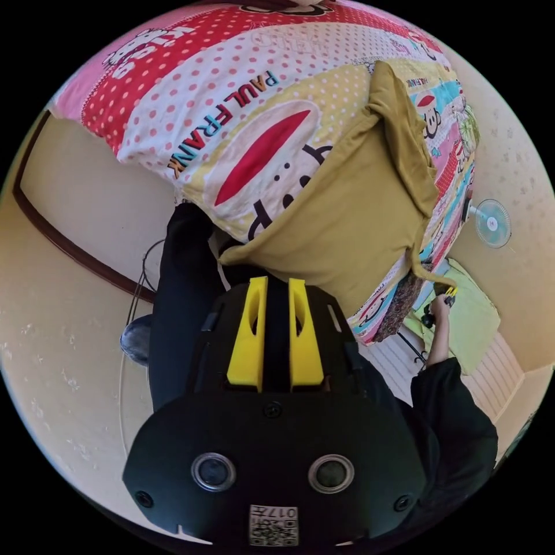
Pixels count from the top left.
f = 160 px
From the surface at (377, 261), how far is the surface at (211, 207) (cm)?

47.3

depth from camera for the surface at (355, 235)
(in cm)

35.0

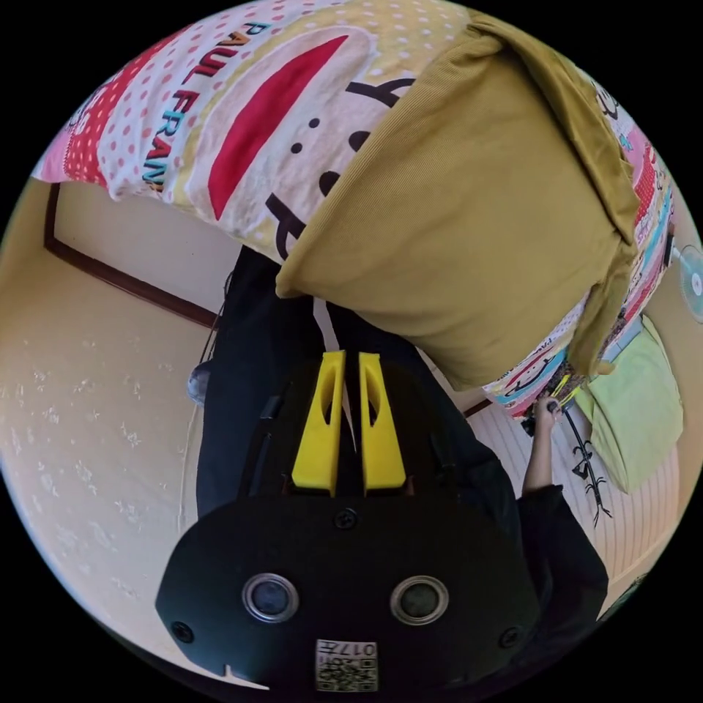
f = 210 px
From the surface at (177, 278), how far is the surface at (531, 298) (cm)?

145.8

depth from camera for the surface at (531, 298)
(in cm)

25.3

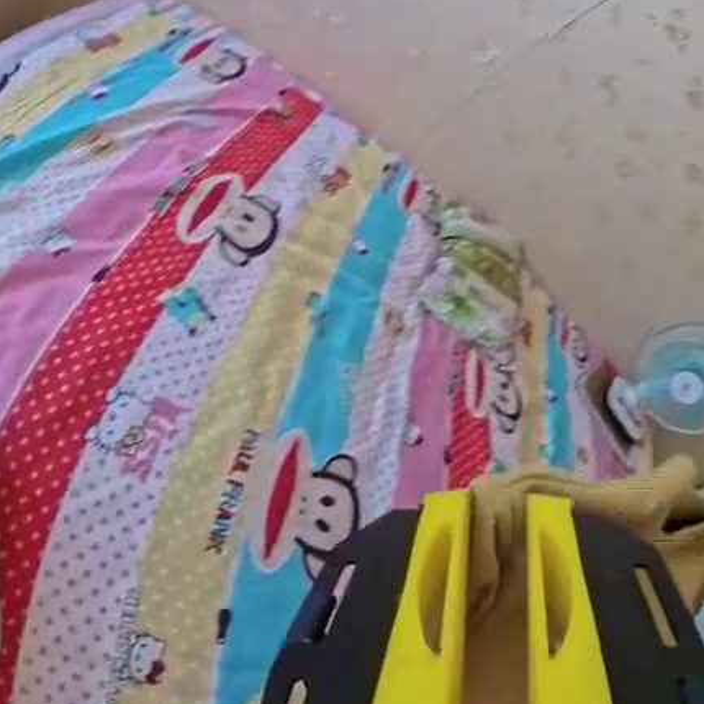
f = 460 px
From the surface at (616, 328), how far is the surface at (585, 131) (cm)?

71.1

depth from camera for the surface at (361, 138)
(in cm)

132.1

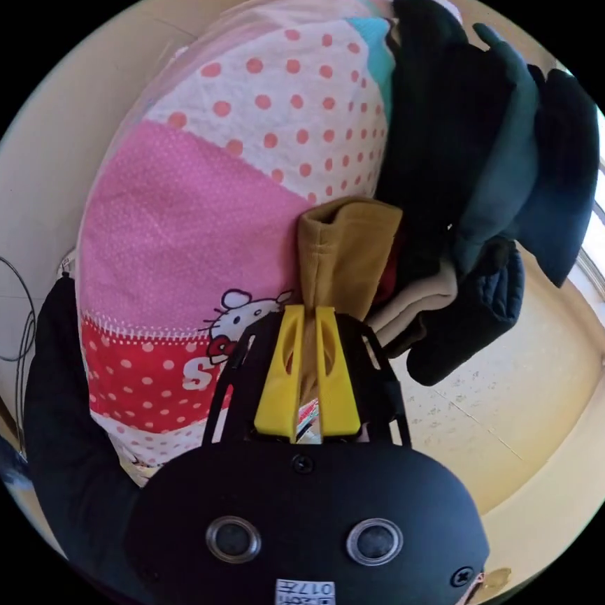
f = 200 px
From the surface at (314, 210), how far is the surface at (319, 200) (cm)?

1.2

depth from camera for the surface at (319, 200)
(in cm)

14.7

